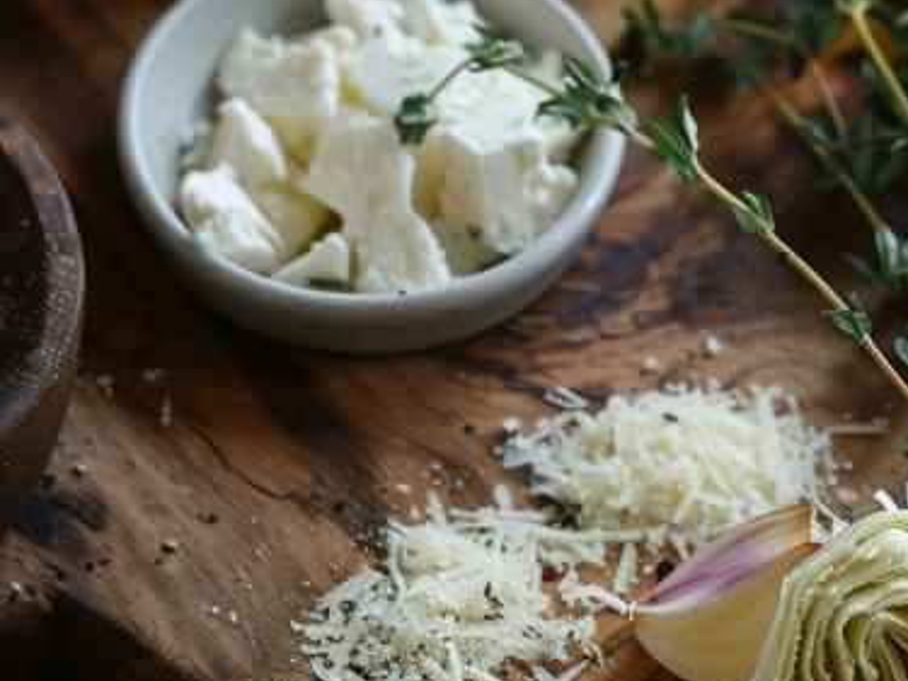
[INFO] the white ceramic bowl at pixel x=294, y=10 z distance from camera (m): 0.56
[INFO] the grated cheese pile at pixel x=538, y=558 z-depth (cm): 49
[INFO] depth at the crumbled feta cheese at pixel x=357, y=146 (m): 0.52
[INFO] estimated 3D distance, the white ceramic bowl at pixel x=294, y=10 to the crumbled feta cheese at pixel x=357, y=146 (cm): 5
